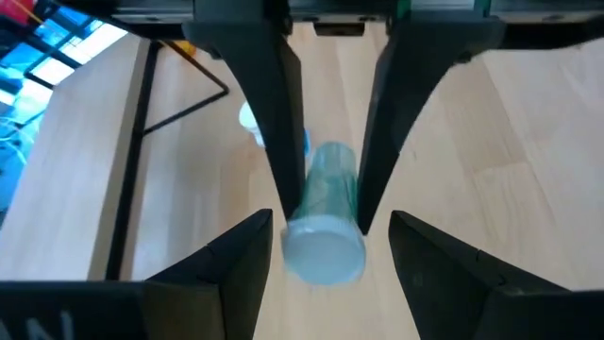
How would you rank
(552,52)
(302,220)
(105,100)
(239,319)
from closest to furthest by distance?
(239,319), (302,220), (552,52), (105,100)

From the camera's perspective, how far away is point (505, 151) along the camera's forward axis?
0.256m

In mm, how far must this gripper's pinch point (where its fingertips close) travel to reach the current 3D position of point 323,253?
15

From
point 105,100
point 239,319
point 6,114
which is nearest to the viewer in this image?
point 239,319

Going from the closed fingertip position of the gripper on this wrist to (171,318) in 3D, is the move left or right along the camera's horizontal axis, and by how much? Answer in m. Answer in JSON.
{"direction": "left", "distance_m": 0.029}

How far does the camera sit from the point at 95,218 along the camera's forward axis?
0.257 m

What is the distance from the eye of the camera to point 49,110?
40.9 cm

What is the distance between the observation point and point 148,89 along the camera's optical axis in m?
0.605

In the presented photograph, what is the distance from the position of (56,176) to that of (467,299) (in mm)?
397

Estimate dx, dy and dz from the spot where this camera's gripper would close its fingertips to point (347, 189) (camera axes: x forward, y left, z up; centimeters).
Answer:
(0.6, -0.6, 1.3)

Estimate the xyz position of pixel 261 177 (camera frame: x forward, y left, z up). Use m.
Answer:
(0.379, 0.053, -0.005)

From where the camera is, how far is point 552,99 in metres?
0.252

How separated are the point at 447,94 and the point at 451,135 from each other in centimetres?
4.4

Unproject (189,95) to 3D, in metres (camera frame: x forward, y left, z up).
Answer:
(0.525, 0.199, 0.133)

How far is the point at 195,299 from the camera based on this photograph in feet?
0.165

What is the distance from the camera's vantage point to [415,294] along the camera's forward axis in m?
0.086

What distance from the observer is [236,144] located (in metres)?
0.423

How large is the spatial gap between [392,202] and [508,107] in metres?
0.131

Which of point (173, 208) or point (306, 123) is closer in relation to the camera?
point (306, 123)

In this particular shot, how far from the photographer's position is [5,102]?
348.9 cm

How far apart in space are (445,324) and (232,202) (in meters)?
0.340

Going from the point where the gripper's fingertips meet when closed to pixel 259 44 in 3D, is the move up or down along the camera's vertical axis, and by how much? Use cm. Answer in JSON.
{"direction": "up", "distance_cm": 5.7}

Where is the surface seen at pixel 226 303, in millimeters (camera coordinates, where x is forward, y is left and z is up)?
(64, 16, -27)

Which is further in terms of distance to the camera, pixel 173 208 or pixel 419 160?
pixel 173 208

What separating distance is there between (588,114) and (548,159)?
4.5 cm

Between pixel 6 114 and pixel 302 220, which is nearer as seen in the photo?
pixel 302 220

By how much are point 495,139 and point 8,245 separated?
0.494 meters
